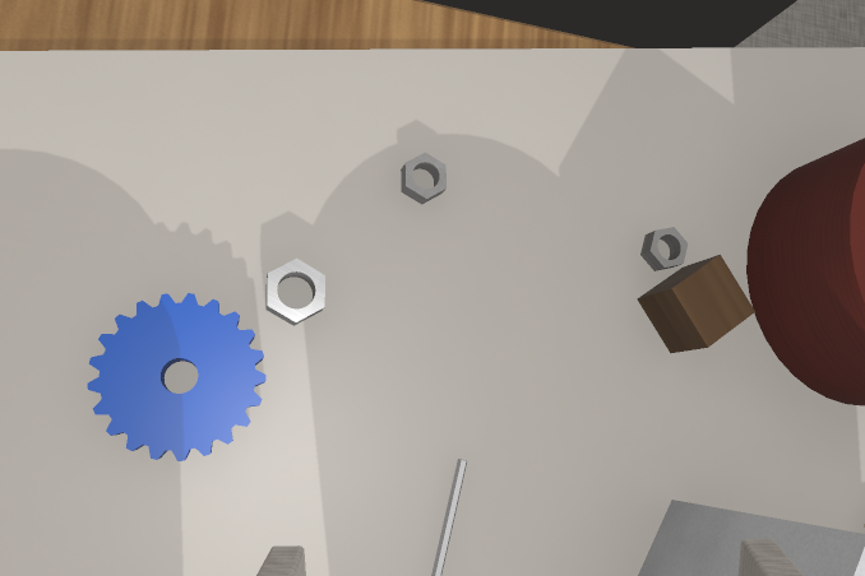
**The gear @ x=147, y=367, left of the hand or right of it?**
left

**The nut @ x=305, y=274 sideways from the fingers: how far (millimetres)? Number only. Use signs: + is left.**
+55

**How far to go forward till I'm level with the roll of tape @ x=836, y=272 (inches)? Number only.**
4.1

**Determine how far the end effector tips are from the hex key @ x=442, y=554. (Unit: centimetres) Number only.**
9.1

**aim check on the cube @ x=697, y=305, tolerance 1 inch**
no

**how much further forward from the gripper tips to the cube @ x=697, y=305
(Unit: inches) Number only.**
4.3

